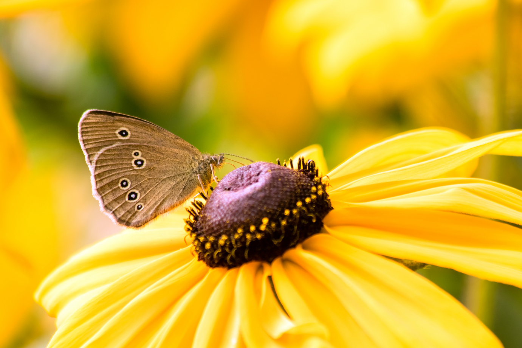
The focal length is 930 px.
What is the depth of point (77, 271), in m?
0.129
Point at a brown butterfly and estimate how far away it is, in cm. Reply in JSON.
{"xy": [141, 166], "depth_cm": 13.3}
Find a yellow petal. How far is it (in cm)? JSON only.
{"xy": [108, 264], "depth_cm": 12.8}
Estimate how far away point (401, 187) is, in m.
0.117
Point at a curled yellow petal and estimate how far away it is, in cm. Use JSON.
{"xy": [394, 153], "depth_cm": 12.7}
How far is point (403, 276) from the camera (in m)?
0.101
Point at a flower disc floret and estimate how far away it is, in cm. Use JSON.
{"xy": [259, 213], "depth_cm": 11.3}
